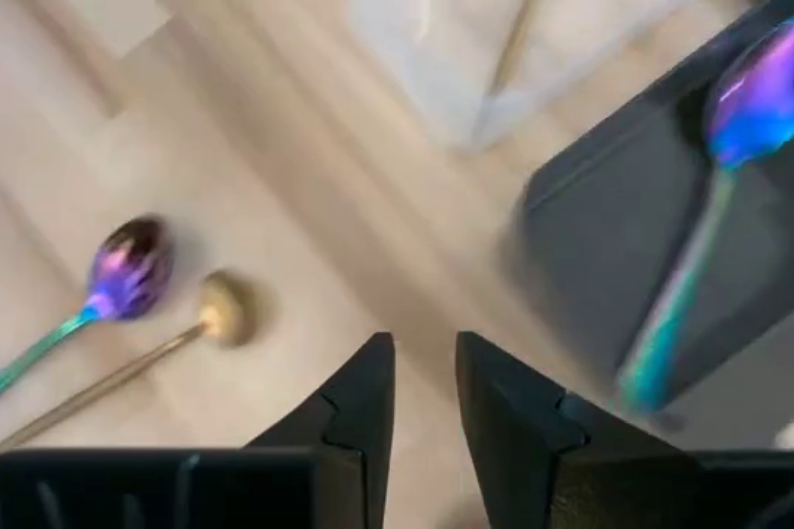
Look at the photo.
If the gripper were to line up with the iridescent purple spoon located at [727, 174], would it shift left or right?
With respect to the fingers, the iridescent purple spoon located at [727, 174] is located on the right.

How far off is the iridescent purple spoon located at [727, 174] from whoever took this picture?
By my estimate, the iridescent purple spoon located at [727, 174] is 248 mm from the camera.

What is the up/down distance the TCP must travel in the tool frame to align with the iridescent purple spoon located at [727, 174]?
The up/down offset of the iridescent purple spoon located at [727, 174] from the tool axis, in the gripper's frame, is 13 mm up.

